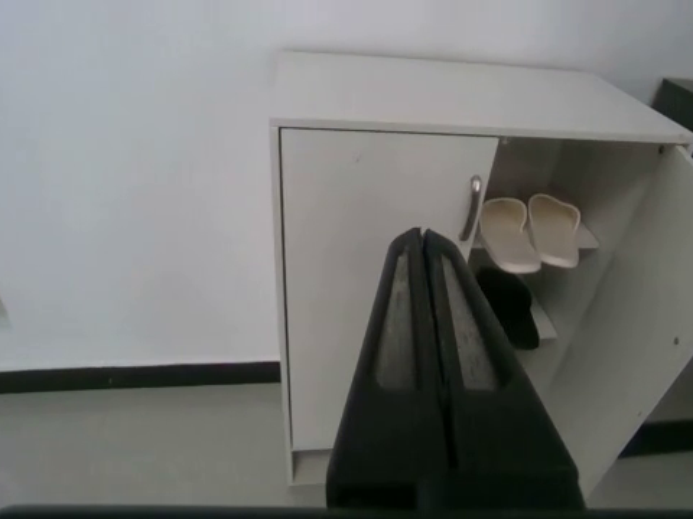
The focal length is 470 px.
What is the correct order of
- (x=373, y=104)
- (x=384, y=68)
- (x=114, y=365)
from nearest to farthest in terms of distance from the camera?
(x=373, y=104)
(x=384, y=68)
(x=114, y=365)

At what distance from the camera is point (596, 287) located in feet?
2.261

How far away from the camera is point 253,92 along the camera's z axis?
2.336 ft

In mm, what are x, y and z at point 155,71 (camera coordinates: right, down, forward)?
(-267, -265, 689)

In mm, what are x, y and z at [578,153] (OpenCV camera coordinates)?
(378, -174, 745)

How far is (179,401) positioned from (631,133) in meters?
0.971

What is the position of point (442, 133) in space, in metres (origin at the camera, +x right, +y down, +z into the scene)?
(0.099, -0.130, 0.482)

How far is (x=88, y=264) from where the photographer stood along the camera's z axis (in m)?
0.870

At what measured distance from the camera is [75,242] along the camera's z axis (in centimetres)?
84.2

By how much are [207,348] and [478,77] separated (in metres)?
0.747

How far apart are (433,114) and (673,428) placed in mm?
913

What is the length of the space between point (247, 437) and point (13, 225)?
22.50 inches

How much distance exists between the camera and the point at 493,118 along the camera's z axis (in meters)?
0.500

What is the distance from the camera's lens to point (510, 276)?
0.875 m

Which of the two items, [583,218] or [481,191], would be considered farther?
[583,218]

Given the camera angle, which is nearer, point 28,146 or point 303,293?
point 303,293

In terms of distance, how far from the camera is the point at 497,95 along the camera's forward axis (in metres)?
0.570

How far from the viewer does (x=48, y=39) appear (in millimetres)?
658

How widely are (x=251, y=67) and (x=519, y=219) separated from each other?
0.446m

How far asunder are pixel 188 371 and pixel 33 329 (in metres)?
0.294

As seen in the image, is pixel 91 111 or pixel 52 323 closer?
pixel 91 111

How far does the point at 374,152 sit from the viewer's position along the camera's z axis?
485 millimetres

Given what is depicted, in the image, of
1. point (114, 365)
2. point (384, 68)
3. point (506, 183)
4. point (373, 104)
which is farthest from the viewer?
point (114, 365)
